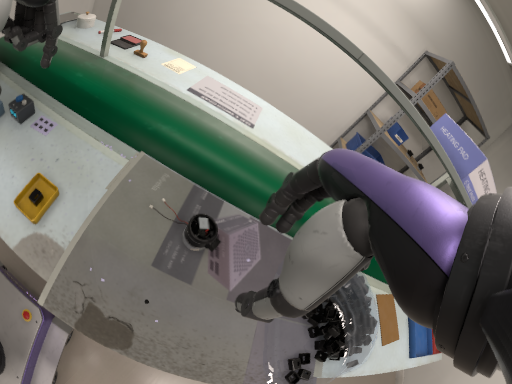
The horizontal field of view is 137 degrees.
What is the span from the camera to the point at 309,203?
30.6 cm

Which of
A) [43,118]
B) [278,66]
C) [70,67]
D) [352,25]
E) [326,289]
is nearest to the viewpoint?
[326,289]

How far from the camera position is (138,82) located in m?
0.60

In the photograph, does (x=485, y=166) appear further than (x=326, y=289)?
Yes

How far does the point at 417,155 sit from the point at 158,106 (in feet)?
8.27

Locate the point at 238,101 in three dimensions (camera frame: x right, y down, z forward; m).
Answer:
(-0.074, -0.382, 0.849)

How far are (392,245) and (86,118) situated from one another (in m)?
0.66

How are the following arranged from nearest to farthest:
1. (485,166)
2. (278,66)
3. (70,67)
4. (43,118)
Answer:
1. (485,166)
2. (43,118)
3. (70,67)
4. (278,66)

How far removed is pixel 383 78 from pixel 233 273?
451 millimetres

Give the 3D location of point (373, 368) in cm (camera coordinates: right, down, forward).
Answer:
(37.3, 56.1, 44.4)

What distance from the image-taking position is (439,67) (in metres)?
1.18

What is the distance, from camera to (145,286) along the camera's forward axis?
324 mm

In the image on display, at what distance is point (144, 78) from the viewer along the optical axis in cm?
62.9

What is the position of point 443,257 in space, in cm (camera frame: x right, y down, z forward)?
(7.5, 2.6, 5.9)

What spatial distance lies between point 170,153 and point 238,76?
5.380 ft

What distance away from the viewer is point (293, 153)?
836 millimetres

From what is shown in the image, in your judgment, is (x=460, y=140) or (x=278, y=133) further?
(x=278, y=133)

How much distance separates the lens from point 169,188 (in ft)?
1.52

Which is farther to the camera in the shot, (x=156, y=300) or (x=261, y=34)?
(x=261, y=34)

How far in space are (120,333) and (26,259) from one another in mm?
221

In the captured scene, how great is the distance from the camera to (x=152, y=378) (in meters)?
0.66

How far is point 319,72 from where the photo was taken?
1644mm

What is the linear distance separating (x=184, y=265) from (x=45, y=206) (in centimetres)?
30.8
